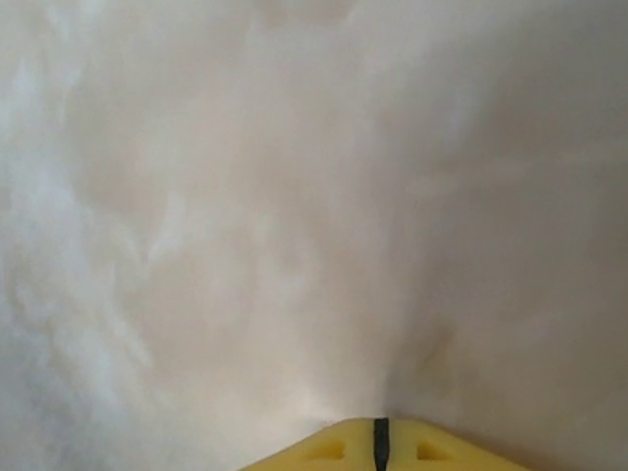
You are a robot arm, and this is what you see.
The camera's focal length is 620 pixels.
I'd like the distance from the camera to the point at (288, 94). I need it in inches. 3.6
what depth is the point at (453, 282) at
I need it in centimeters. 7.9
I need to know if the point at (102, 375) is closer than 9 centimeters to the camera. no
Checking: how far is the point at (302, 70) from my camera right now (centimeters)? 8.8
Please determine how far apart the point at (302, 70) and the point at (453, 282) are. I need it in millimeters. 36
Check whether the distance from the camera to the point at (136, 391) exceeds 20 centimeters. no
